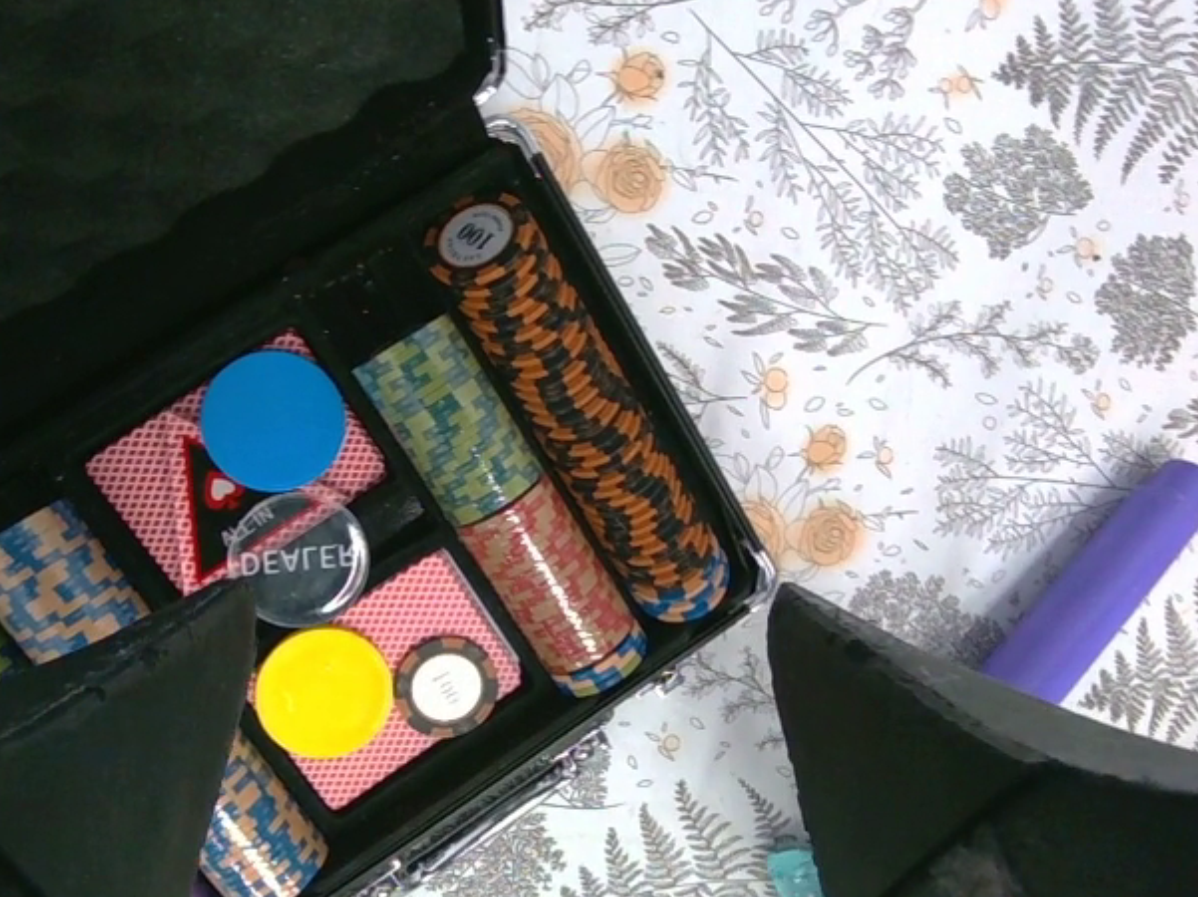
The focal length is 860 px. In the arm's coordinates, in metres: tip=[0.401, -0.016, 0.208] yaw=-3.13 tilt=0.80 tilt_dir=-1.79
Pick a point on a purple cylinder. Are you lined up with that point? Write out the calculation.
Purple cylinder: pixel (1091, 600)
Where the gripper would land if lowered straight down: (406, 490)
Error right in the image ≈ 0.302 m
Error up in the image ≈ -0.056 m
Image right, in the arm's axes = (cos(yaw), sin(yaw)) = (cos(-3.13), sin(-3.13)) = (-1.000, -0.012)
Image up, in the arm's axes = (-sin(yaw), cos(yaw)) = (0.012, -1.000)
Move = error right × image right + error up × image up = 0.302 × (-1.000, -0.012) + (-0.056) × (0.012, -1.000) = (-0.303, 0.052) m
New position = tip + move = (0.401, -0.016) + (-0.303, 0.052) = (0.098, 0.036) m
Length of the move = √((-0.303)² + 0.052²) = 0.307 m
Lined up (within 0.02 m)? 0.307 ≥ 0.02, so no
